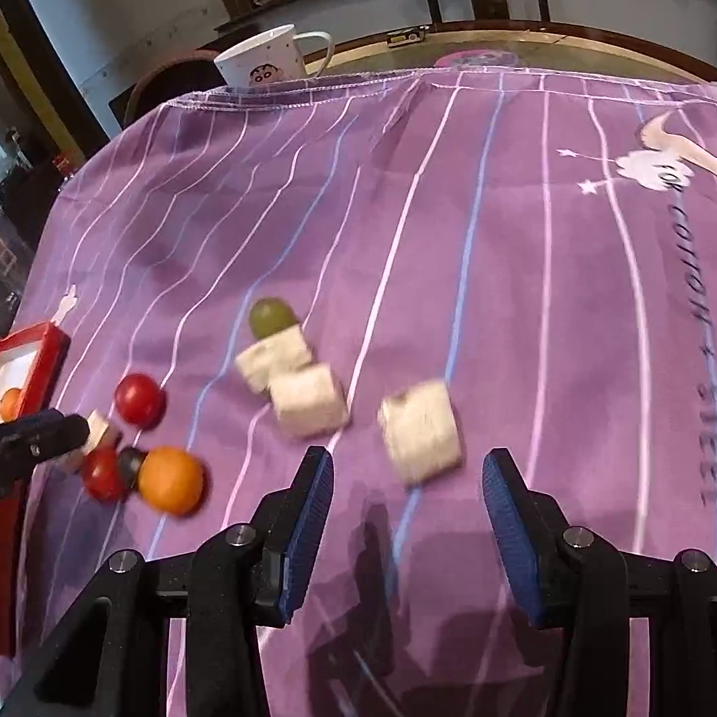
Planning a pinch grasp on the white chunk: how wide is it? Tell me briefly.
Looks like 2.8 cm.
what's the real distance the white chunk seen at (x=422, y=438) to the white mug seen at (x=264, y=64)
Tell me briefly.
Estimated: 42.8 cm.
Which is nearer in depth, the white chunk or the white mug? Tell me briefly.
That would be the white chunk.
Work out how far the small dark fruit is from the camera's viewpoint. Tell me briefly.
The small dark fruit sits about 17.6 cm away.
